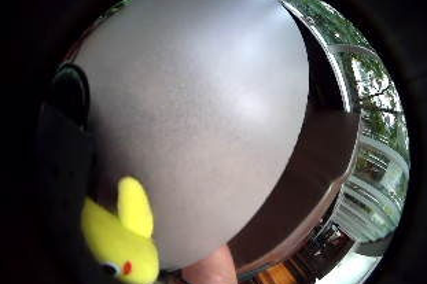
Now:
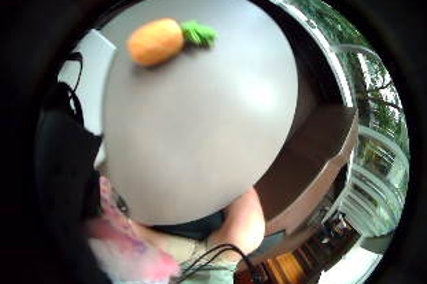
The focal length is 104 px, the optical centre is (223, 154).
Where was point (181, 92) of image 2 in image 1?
out of view
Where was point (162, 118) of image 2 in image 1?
out of view
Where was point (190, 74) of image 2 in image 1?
out of view
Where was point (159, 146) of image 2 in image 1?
out of view
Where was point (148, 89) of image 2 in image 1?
out of view
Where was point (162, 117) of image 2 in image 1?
out of view
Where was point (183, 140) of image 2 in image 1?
out of view
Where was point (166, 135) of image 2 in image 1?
out of view
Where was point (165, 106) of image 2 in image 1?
out of view
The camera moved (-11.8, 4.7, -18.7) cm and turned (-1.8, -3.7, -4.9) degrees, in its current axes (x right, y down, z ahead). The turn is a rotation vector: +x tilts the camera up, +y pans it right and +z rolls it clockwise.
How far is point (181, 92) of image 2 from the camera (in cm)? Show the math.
Match in image 1: out of view, so can't triangulate
Depth: about 18.5 cm
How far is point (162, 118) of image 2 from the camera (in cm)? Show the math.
Match in image 1: out of view, so can't triangulate
Depth: about 19.4 cm
